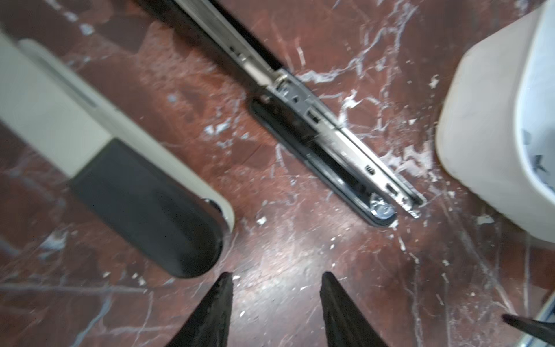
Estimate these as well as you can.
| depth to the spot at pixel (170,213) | 3.1 in |
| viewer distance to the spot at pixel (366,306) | 6.9 in |
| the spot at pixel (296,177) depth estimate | 6.2 in |
